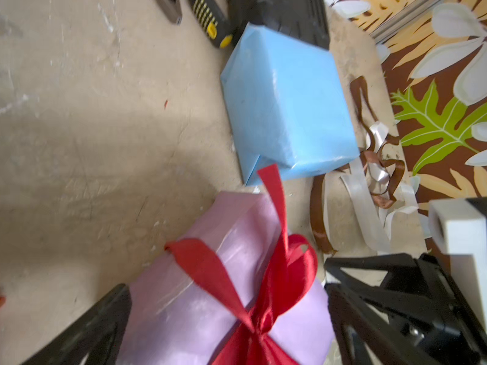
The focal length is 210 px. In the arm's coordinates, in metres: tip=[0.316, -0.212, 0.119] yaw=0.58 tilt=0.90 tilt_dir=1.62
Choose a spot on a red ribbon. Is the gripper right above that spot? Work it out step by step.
Red ribbon: pixel (259, 344)
Spot straight below the gripper: (207, 286)
Gap right in the picture ≈ 0.032 m
Gap up in the picture ≈ -0.032 m
Picture right, in the arm's axes = (cos(yaw), sin(yaw)) = (cos(0.58), sin(0.58)) = (0.836, 0.548)
Picture up, in the arm's axes = (-sin(yaw), cos(yaw)) = (-0.548, 0.836)
Move = gap right · picture right + gap up · picture up = 0.032 · (0.836, 0.548) + (-0.032) · (-0.548, 0.836) = (0.044, -0.009) m
Goal = tip + move = (0.316, -0.212) + (0.044, -0.009) = (0.360, -0.221) m
Distance to move = √(0.044² + (-0.009)²) = 0.045 m
Lined up (within 0.02 m)? 0.045 ≥ 0.02, so no
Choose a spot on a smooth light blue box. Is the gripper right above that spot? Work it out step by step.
Smooth light blue box: pixel (282, 88)
Spot straight below the gripper: (207, 286)
Gap right in the picture ≈ 0.070 m
Gap up in the picture ≈ 0.153 m
Picture right, in the arm's axes = (cos(yaw), sin(yaw)) = (cos(0.58), sin(0.58)) = (0.836, 0.548)
Picture up, in the arm's axes = (-sin(yaw), cos(yaw)) = (-0.548, 0.836)
Move = gap right · picture right + gap up · picture up = 0.070 · (0.836, 0.548) + 0.153 · (-0.548, 0.836) = (-0.025, 0.166) m
Goal = tip + move = (0.316, -0.212) + (-0.025, 0.166) = (0.291, -0.046) m
Distance to move = √((-0.025)² + 0.166²) = 0.168 m
Lined up (within 0.02 m)? 0.168 ≥ 0.02, so no
